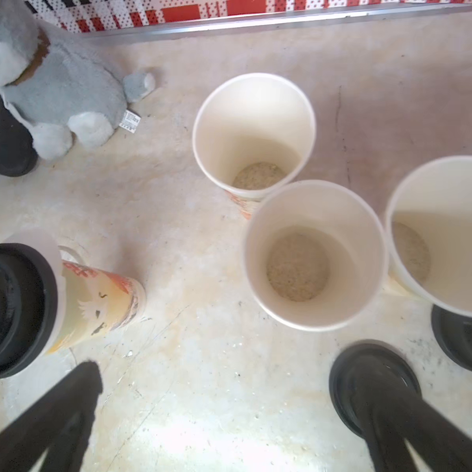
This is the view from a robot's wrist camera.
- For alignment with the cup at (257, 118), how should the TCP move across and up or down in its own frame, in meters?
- The gripper should go 0.027 meters right and 0.067 meters up.
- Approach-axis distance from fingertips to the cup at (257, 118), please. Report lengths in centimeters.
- 18.4 centimeters along the approach axis.
